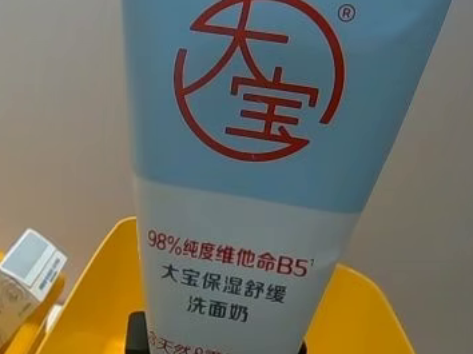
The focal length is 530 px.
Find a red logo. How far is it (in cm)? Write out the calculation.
Position in the image: (275, 134)
Edges: (174, 76), (344, 76)
Size in pixels = 344 − 174 = 170 px
Physical size ≈ 3.0 cm
Depth = focal length × physical size / size in pixels = 530 × 3.0 / 170 = 9.4 cm
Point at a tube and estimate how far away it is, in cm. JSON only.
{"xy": [281, 26], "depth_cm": 8.6}
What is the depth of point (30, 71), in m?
0.402
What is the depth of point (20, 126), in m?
0.421
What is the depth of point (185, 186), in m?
0.111
